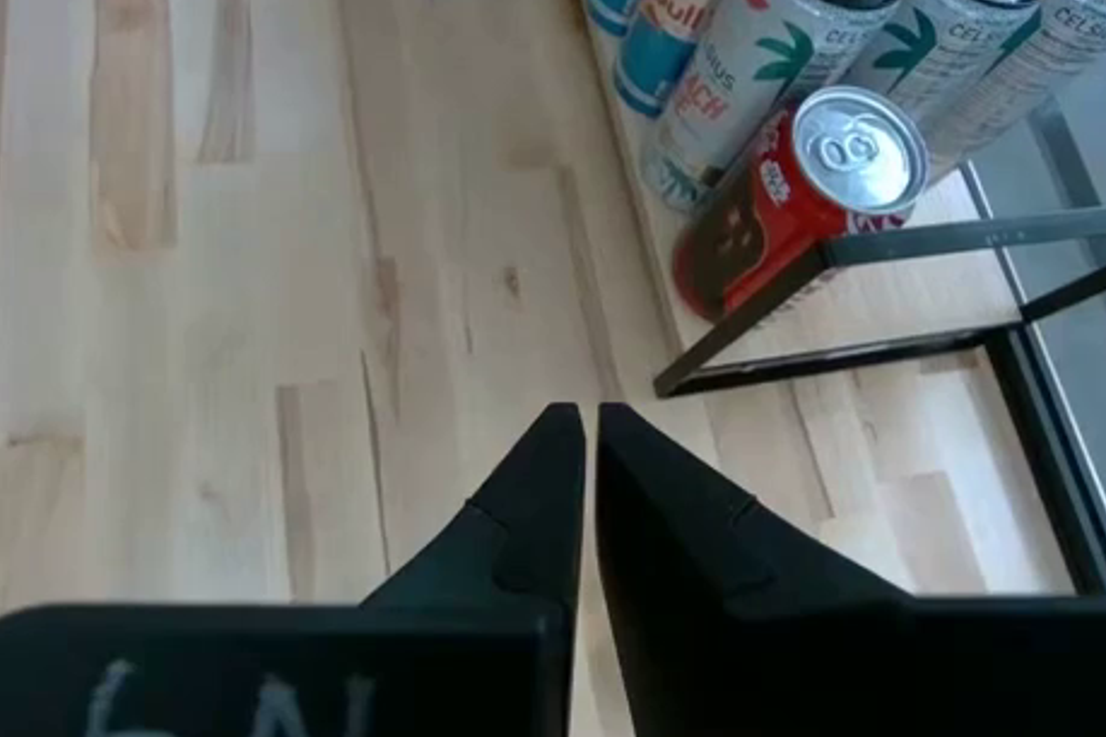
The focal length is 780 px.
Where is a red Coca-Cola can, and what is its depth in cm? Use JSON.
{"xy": [827, 181], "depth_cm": 27.8}
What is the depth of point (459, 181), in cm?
45.0
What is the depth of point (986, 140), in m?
0.372
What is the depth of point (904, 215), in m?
0.285
